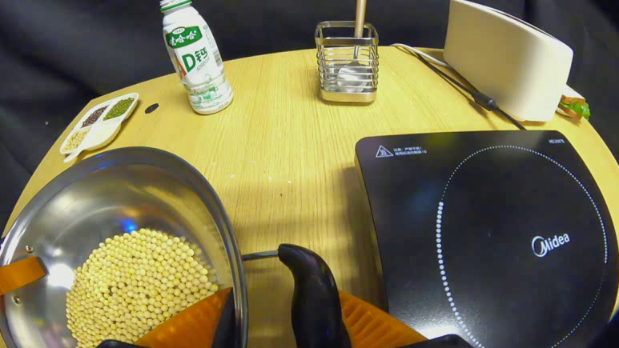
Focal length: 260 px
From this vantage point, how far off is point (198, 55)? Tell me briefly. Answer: Roughly 0.270 m.
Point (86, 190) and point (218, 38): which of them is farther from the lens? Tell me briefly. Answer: Point (218, 38) is further away.
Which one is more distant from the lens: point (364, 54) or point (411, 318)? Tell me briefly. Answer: Point (364, 54), by depth.
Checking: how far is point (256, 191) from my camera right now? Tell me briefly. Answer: It's 0.240 m away.
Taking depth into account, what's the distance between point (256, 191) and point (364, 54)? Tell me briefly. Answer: ~0.216 m
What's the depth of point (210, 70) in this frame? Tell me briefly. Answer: 0.295 m from the camera.
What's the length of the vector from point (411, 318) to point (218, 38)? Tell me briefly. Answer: Around 0.675 m, point to point.
